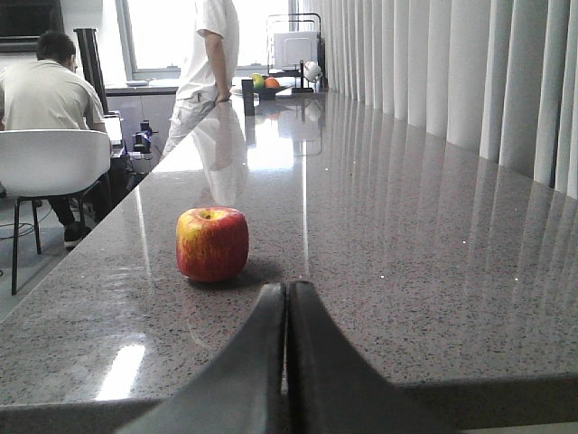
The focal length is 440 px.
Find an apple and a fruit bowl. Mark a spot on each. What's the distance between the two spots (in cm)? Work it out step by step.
Apple: at (212, 244), depth ≈ 40.2 cm
Fruit bowl: at (264, 86), depth ≈ 239.1 cm
Difference in the image plane ≈ 66.6 cm
Depth difference = 239.1 - 40.2 = 198.9 cm
Distance = √(difference in the image plane² + depth difference²) = √(66.6² + 198.9²) = 209.8 cm
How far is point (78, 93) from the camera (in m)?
2.40
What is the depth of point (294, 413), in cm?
8.0
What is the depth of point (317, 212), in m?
0.63
